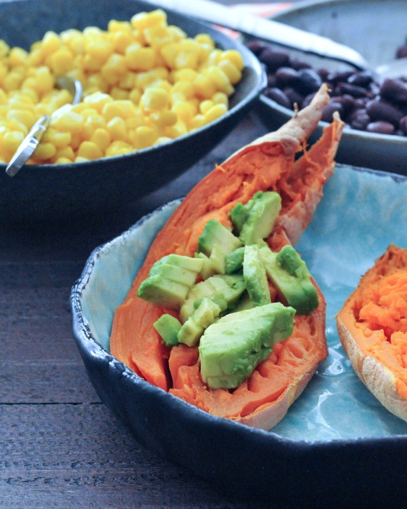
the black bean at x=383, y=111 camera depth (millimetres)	466
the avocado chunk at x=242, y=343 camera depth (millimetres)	320
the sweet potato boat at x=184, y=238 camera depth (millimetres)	383
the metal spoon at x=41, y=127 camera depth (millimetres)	405
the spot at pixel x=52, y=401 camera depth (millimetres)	361
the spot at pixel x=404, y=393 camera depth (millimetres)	319
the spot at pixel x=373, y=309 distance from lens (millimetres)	353
